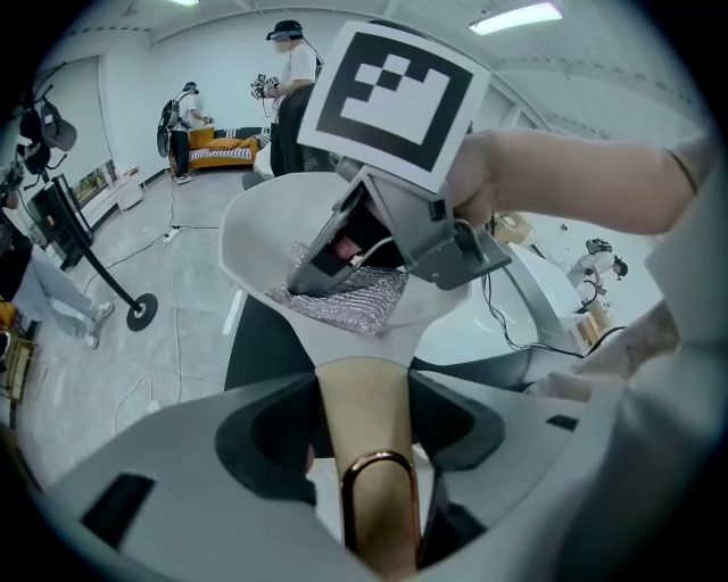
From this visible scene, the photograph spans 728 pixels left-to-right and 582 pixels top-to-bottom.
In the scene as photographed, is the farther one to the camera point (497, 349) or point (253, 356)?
point (497, 349)

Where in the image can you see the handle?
[360, 392]

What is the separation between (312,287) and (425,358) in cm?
18.0

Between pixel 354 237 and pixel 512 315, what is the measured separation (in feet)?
1.461

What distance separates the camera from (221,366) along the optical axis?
751 mm

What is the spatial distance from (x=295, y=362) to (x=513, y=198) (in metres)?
0.259

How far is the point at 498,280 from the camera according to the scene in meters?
0.410

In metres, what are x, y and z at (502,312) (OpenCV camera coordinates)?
(0.328, 0.053, 0.338)

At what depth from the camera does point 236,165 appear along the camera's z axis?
212.6 centimetres

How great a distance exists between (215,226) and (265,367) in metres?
1.874

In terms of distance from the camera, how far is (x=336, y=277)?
5.09 inches

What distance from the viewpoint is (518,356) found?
0.247m

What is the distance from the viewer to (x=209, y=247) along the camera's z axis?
1.158m

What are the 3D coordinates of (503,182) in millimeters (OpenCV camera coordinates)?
(100, -77, 90)

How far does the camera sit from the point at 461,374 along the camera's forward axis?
0.211m

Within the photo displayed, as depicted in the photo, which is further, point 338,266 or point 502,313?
point 502,313

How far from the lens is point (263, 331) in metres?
0.190

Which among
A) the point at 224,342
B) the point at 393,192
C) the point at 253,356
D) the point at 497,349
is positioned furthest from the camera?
the point at 224,342
